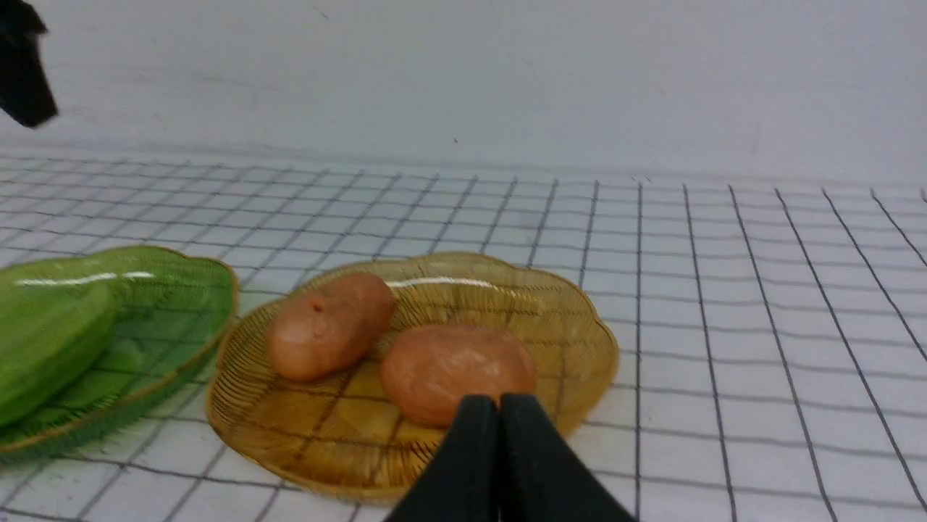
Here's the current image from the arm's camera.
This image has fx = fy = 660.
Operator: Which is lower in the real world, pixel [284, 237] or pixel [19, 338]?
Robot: Pixel [284, 237]
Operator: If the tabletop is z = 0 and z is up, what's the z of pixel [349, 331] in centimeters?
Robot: About 4.4cm
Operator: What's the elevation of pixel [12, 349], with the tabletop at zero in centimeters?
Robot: About 4.3cm
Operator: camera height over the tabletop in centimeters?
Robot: About 28.0cm
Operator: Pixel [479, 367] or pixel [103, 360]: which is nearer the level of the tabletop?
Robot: Pixel [103, 360]
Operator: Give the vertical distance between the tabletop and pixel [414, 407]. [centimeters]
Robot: About 3.2cm
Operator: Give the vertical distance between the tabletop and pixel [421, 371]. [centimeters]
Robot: About 5.3cm
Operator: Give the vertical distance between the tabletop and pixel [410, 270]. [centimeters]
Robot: About 3.5cm
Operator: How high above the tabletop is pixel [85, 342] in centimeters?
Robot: About 2.7cm
